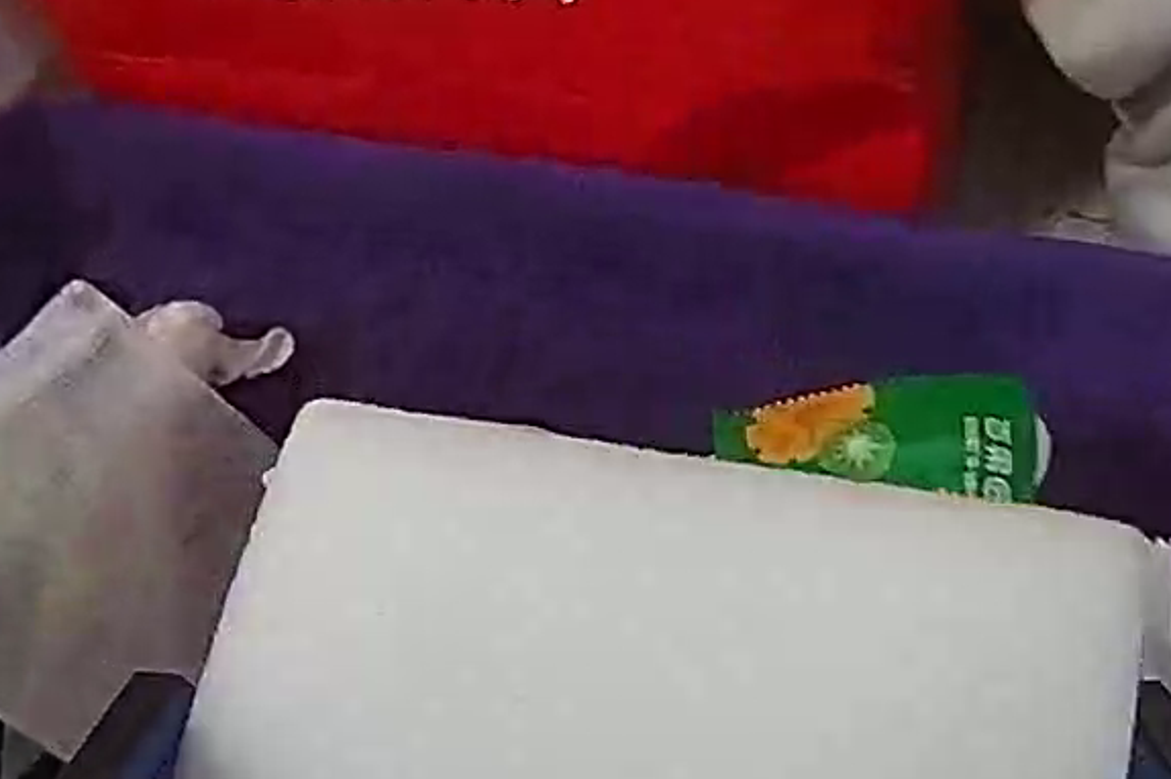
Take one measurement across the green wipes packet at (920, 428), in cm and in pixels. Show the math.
Physical span ≈ 4.9 cm
Edge pixels: (759, 408), (1047, 444)
Span in the image = sqrt((1047 - 759)^2 + (444 - 408)^2) = 290 px
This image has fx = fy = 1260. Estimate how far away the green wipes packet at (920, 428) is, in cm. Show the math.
Depth = focal length * physical span / span in the image = 1260 * 4.9 / 290 = 21.3 cm
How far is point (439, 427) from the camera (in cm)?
11.7
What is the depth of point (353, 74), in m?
0.277
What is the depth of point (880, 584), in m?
0.103
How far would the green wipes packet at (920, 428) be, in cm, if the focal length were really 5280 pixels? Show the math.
Depth = focal length * physical span / span in the image = 5280 * 4.9 / 290 = 89.2 cm
